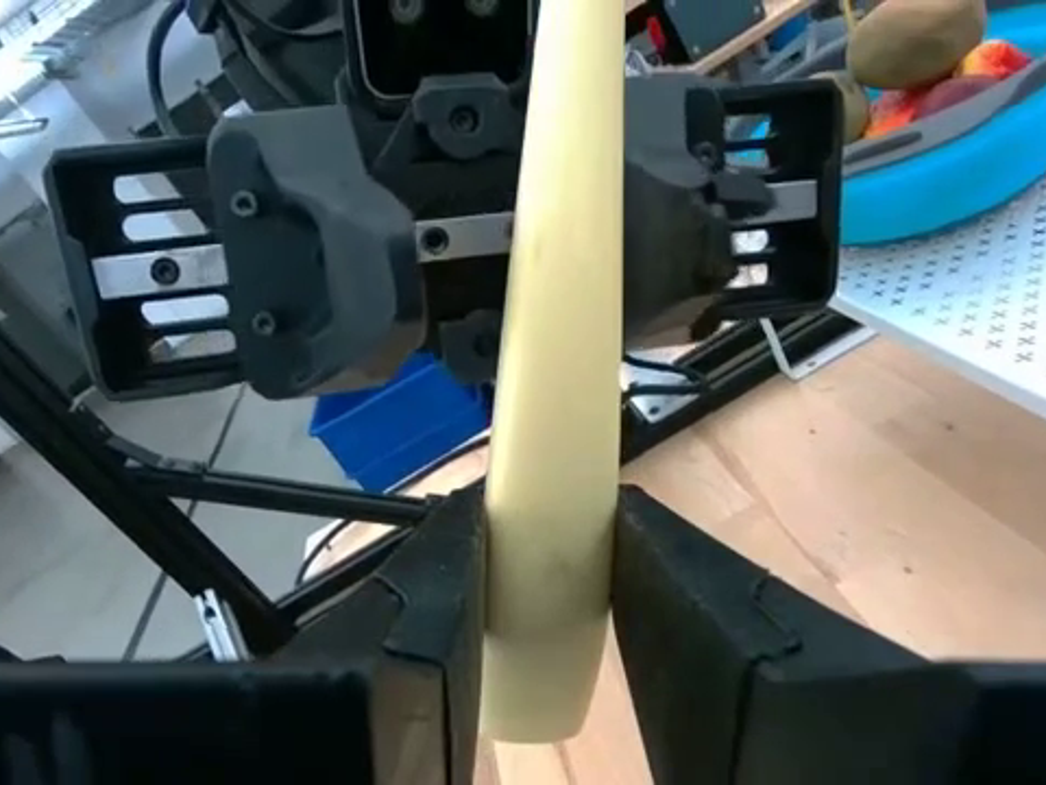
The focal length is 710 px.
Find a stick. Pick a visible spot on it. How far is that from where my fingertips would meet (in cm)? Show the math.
Where the fingertips would meet: at (539, 517), depth ≈ 10.9 cm
Stick: at (552, 465), depth ≈ 9.7 cm
Forward = object depth - fingertip depth = 9.7 - 10.9 = -1.2 cm
Right of the fingertips ≈ 0.1 cm
Down from the fingertips ≈ -0.9 cm
Distance = sqrt(forward^2 + right^2 + down^2) = sqrt((-1.2)^2 + 0.1^2 + (-0.9)^2) = 1.5 cm
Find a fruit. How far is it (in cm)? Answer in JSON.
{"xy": [916, 35], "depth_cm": 37.9}
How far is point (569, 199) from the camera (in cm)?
9.5
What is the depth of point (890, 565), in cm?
40.5
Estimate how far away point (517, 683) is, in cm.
10.1
